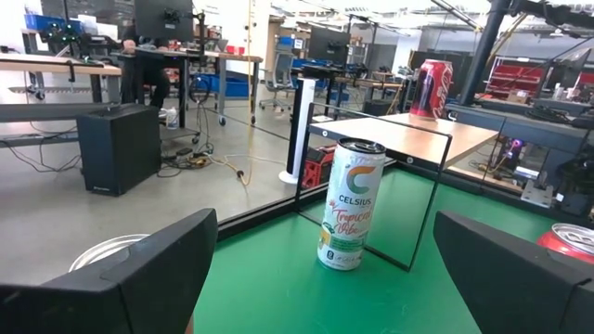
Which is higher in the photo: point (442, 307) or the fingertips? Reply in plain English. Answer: The fingertips are higher in the photo.
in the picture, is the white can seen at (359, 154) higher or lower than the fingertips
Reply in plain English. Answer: The white can seen at (359, 154) is higher in the picture.
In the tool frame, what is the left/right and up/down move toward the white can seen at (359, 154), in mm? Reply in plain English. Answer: In the gripper's own frame, pointing the fingers straight at the white can seen at (359, 154) calls for a shift of 51 mm right and 36 mm down.
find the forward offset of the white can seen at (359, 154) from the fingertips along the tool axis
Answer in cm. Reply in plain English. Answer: The axial distance from the jaws to the white can seen at (359, 154) is 20.3 cm.
